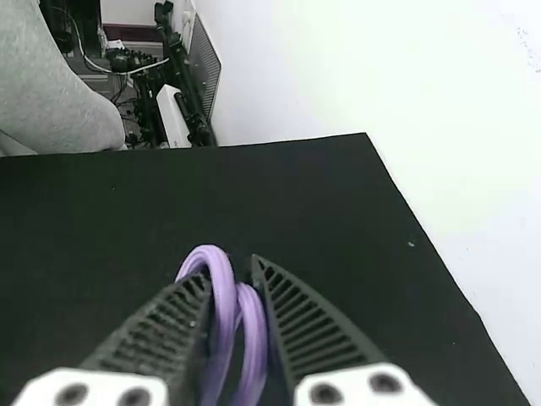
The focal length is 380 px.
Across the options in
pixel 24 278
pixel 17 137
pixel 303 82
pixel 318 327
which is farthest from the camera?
pixel 303 82

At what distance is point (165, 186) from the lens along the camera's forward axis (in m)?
0.411

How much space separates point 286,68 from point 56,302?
0.528 meters

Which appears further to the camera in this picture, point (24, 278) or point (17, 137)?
point (17, 137)

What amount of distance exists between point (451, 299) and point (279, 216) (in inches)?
7.89

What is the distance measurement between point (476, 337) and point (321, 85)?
1.307 feet

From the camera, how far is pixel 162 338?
91 mm

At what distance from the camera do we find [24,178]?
38.6cm

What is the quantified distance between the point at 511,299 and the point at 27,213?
0.469 metres

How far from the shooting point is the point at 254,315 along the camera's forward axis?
0.109m

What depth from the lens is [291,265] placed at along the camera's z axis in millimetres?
390

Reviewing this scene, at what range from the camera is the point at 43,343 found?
313mm

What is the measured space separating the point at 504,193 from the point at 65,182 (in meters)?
0.425

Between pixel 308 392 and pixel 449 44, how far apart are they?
392 mm

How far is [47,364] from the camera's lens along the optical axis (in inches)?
12.06

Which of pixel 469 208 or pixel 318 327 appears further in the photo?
pixel 469 208

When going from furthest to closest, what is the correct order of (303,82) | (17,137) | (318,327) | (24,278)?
1. (303,82)
2. (17,137)
3. (24,278)
4. (318,327)

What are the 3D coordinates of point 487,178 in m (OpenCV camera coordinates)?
(0.212, -0.021, 0.368)

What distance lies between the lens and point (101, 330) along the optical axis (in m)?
0.327

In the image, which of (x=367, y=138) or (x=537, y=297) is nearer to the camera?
(x=537, y=297)

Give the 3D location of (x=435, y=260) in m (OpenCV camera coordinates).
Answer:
(0.189, 0.068, 0.426)

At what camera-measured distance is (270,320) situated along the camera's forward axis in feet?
0.333

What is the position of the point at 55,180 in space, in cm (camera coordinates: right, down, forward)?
(-21.3, -2.0, 39.1)
